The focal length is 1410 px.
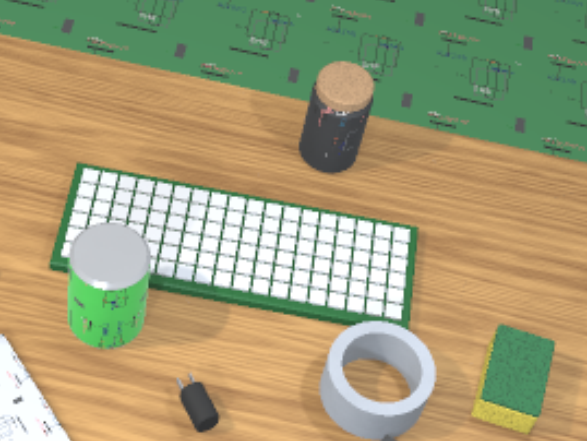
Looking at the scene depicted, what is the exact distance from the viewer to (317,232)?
4.728 feet

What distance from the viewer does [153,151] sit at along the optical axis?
1.490 m

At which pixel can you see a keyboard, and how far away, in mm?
[249,247], 1414 mm

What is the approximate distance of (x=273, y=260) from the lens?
55.60 inches

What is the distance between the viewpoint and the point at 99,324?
1.300 metres

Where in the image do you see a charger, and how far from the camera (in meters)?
(197,404), 1.287 meters
